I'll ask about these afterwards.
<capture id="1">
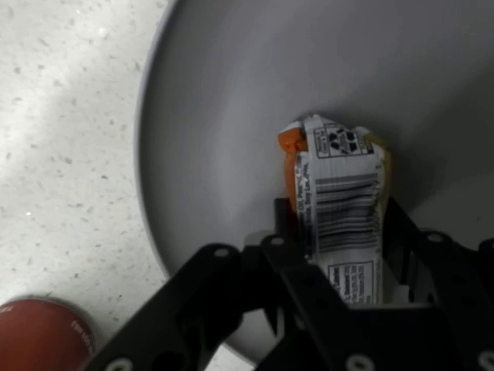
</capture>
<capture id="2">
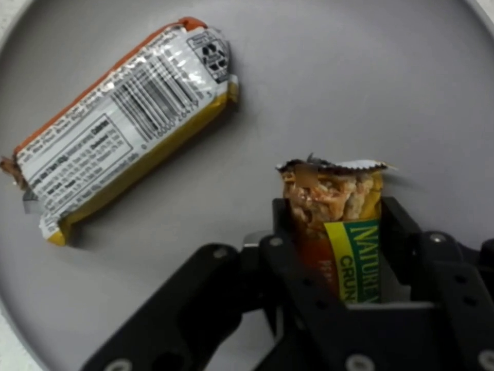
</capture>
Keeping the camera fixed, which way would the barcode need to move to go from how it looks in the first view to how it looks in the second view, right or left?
left
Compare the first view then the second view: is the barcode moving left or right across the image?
left
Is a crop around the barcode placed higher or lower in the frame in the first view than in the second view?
lower
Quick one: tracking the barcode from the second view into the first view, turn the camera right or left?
right
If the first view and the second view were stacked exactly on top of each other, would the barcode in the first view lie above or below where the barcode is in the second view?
below
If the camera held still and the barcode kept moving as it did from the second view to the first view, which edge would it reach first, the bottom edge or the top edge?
the bottom edge
